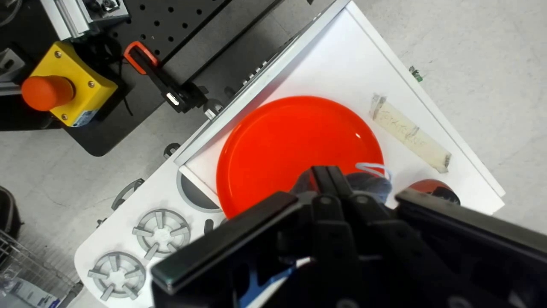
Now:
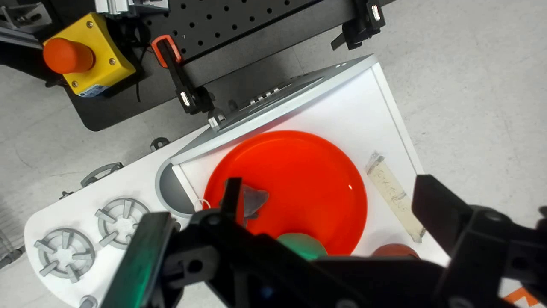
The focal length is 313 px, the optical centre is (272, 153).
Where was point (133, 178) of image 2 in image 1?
[156, 189]
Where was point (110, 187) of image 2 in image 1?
[137, 204]
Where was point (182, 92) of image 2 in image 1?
[167, 93]
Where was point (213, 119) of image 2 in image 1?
[209, 111]
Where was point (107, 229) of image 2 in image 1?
[148, 243]
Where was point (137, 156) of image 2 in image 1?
[156, 168]
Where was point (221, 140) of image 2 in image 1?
[215, 129]
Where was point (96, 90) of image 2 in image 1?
[87, 116]
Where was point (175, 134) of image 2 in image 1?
[185, 137]
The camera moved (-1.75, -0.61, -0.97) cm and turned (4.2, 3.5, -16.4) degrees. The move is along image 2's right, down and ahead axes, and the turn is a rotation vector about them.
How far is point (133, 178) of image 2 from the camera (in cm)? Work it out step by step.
Same point in image 1: (156, 189)
Lens distortion: small
Corrected for the turn = (156, 189) rotated by (-4.2, -3.5, 16.4) degrees = (124, 175)
Shift in x = 124 - 133 = -9 px, too small to triangulate
Depth ≈ 74.9 cm
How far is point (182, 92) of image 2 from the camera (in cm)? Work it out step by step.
Same point in image 1: (167, 93)
Lens distortion: small
Corrected for the turn = (167, 93) rotated by (-4.2, -3.5, 16.4) degrees = (166, 85)
Shift in x = 166 - 182 = -16 px
Pixels from centre = 166 - 272 = -106 px
Depth = (focal length · move right - pixels from centre · move ahead) / shift = (313 · (-1.75) - (-106) · (-0.97)) / (-16) = (-547.75 - 102.82) / (-16) = -650.57 / (-16) = 40.7 cm
